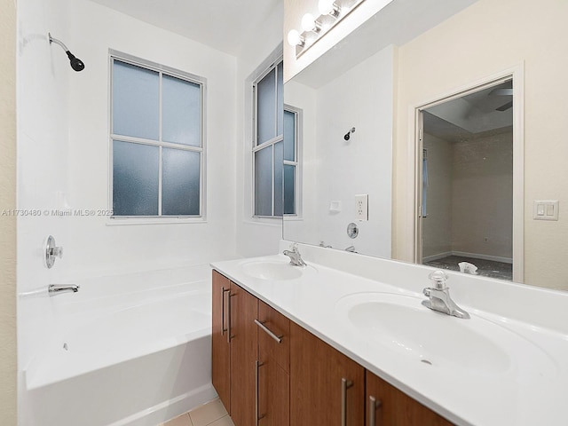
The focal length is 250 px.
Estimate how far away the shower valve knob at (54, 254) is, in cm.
146.2
